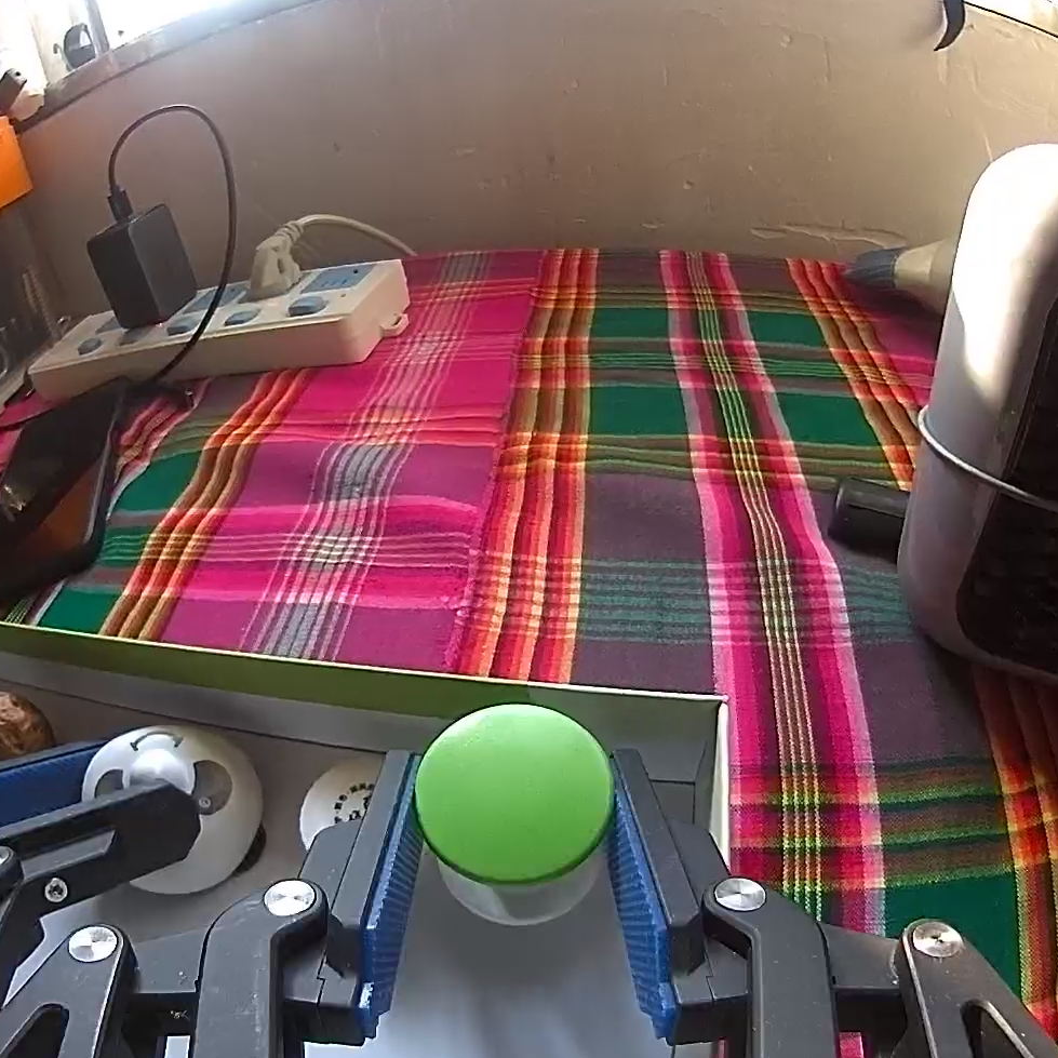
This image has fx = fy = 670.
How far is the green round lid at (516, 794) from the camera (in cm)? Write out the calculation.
Actual span ≈ 3.2 cm
Edge pixels: (415, 794), (612, 794)
Span in pixels = 612 − 415 = 197 px
Distance = focal length × actual span ÷ span in pixels = 670 × 3.2 ÷ 197 = 10.9 cm
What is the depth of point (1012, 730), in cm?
13.4
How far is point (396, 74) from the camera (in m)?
0.315
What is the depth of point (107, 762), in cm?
13.2
